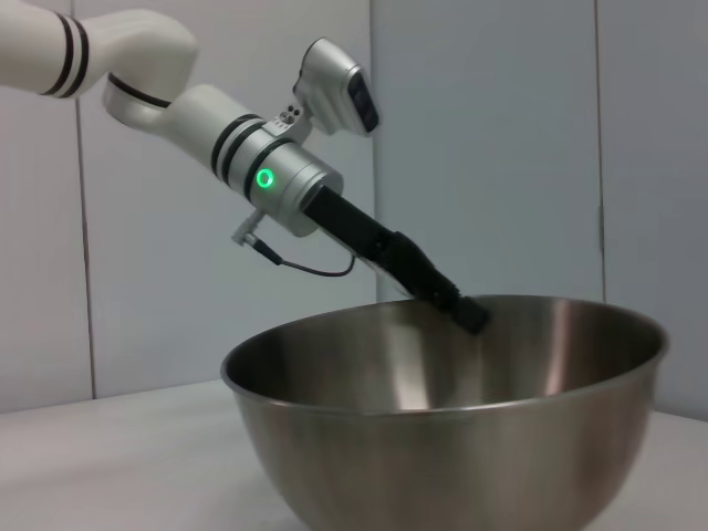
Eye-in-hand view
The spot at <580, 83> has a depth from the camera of 706mm.
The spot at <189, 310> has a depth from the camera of 855mm.
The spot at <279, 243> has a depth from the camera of 926mm.
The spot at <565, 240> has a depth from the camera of 739mm.
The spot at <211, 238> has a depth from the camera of 870mm.
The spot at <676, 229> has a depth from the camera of 630mm.
